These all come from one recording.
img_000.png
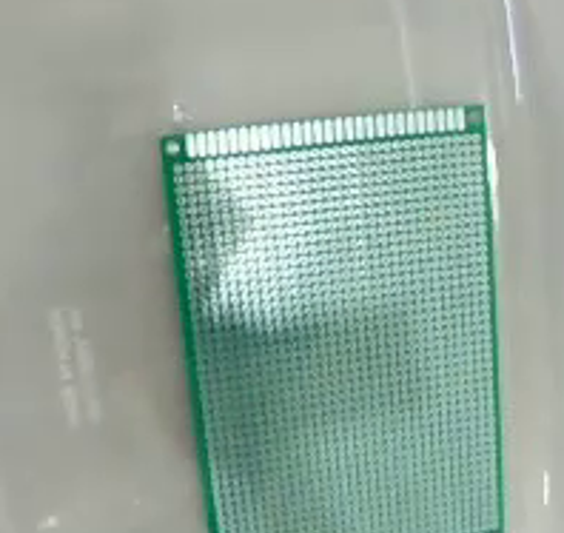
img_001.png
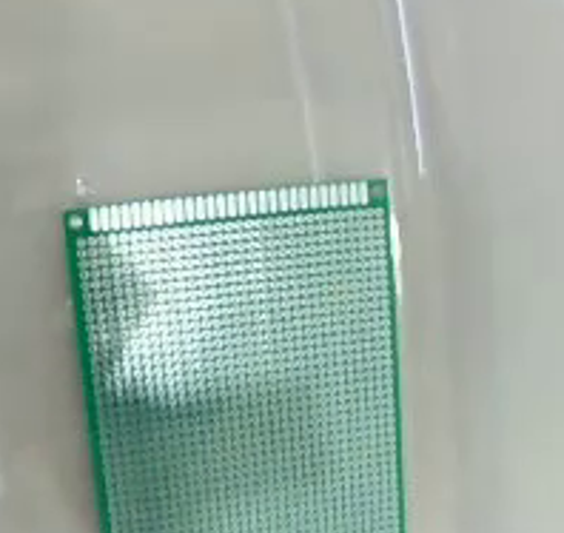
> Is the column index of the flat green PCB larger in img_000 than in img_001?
yes
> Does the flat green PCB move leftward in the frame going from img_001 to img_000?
no
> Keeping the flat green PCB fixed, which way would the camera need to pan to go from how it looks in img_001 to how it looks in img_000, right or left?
left
